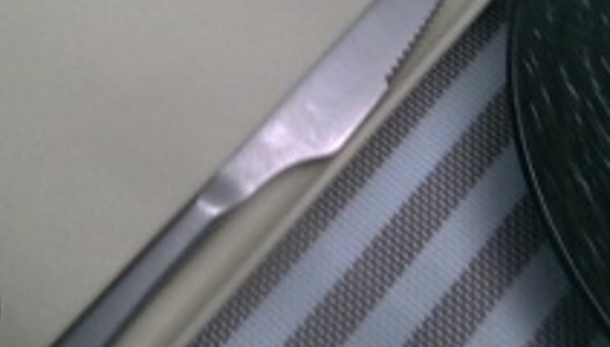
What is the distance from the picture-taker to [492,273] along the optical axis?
16.8 centimetres

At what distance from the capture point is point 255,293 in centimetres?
16.5

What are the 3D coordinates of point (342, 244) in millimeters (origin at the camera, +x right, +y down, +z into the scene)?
(10, 19, 169)

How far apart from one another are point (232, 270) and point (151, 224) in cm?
2.8

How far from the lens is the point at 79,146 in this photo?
0.573ft

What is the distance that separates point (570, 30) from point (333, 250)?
3.30 inches

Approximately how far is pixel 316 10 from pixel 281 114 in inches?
1.45

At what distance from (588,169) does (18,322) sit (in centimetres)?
14.9

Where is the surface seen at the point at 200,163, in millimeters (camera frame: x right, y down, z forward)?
(-30, -3, 175)

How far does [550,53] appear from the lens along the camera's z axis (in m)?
0.166

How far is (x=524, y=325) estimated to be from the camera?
0.164 metres

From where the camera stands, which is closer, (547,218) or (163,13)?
(547,218)

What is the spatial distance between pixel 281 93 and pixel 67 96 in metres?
0.063

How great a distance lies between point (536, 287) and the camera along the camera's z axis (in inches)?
6.59

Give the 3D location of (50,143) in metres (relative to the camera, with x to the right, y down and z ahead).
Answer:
(-0.074, -0.009, 0.175)

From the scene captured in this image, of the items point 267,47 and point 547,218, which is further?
point 267,47

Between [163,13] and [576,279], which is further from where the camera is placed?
[163,13]

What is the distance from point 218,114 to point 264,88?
1.6cm

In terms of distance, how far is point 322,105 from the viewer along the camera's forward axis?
0.580 ft

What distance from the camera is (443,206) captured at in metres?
0.173

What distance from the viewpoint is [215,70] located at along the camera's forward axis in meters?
0.183
